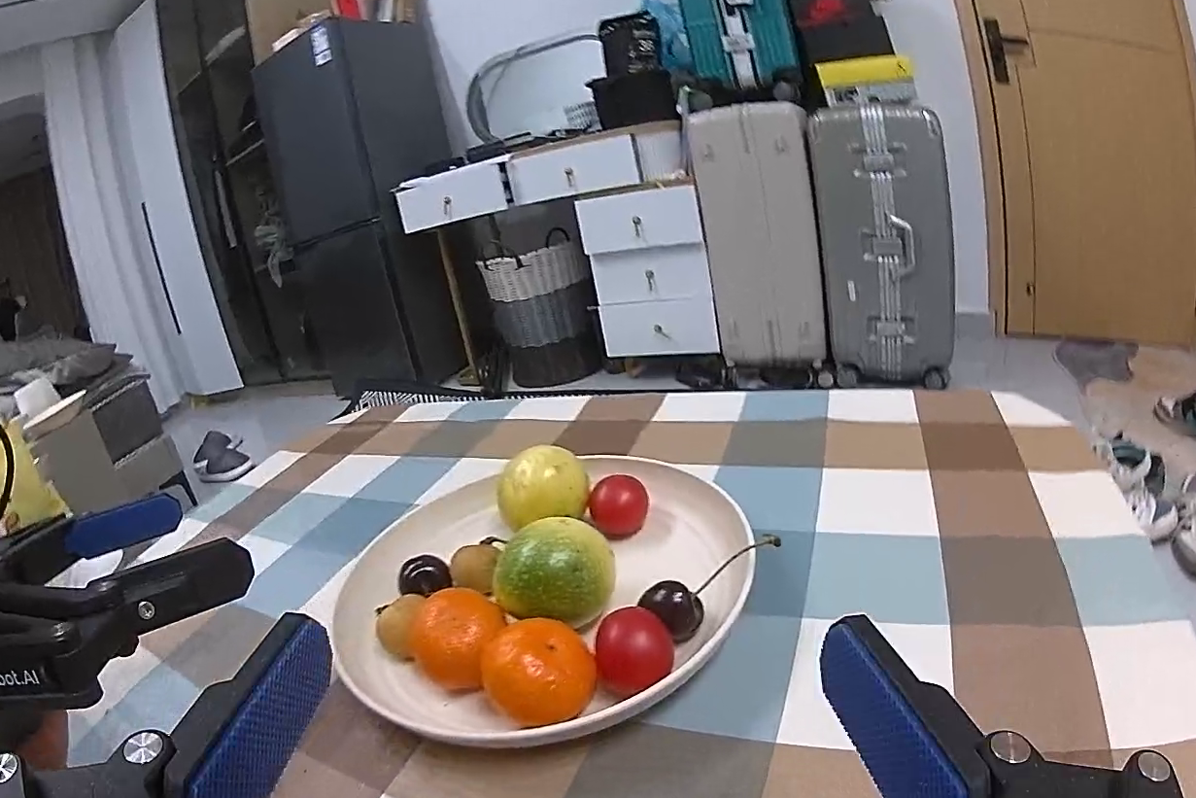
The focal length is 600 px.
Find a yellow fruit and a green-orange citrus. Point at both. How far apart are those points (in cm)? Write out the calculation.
Yellow fruit: at (544, 486), depth ~ 32.4 cm
Green-orange citrus: at (554, 572), depth ~ 25.3 cm
Difference in the image plane ~ 3.4 cm
Depth difference = 32.4 - 25.3 = 7.1 cm
Distance = sqrt(difference in the image plane**2 + depth difference**2) = sqrt(3.4**2 + 7.1**2) = 7.9 cm
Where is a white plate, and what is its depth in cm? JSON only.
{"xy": [719, 513], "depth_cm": 30.6}
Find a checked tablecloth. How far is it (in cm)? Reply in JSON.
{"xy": [938, 562], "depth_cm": 26.0}
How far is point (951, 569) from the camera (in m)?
0.254
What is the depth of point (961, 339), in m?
1.946
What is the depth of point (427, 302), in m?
2.397
